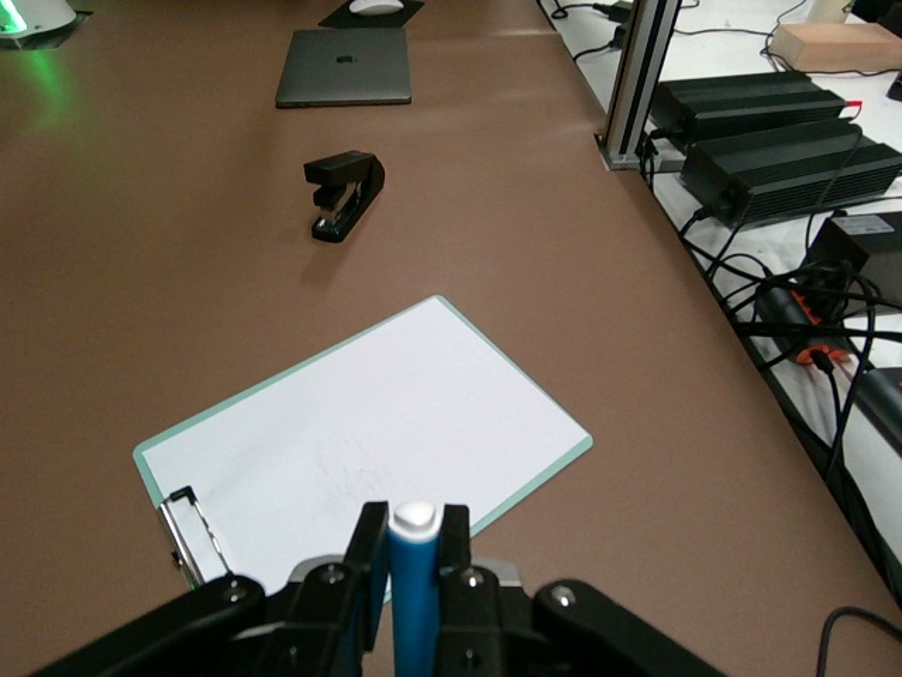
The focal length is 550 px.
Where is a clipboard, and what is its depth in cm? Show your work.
Position in the image: (415, 409)
Opposite edges: (177, 553), (527, 377)
Apparent span = √((527 − 177)² + (553 − 377)²) = 392 px
Physical span ≈ 30.7 cm
Depth = focal length × physical span / apparent span = 550 × 30.7 / 392 = 43.1 cm
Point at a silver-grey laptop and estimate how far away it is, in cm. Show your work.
Position in the image: (343, 66)
Opposite edges: (284, 69), (408, 64)
Apparent span = √((408 − 284)² + (69 − 64)²) = 124 px
Physical span ≈ 21.1 cm
Depth = focal length × physical span / apparent span = 550 × 21.1 / 124 = 93.6 cm
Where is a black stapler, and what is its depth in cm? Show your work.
Position in the image: (348, 177)
Opposite edges: (342, 153), (351, 229)
Apparent span = √((351 − 342)² + (229 − 153)²) = 77 px
Physical span ≈ 8.4 cm
Depth = focal length × physical span / apparent span = 550 × 8.4 / 77 = 60.0 cm
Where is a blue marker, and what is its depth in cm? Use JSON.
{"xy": [415, 522], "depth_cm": 14.5}
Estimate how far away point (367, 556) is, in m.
0.129
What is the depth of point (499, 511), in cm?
40.9
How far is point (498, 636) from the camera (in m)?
0.092
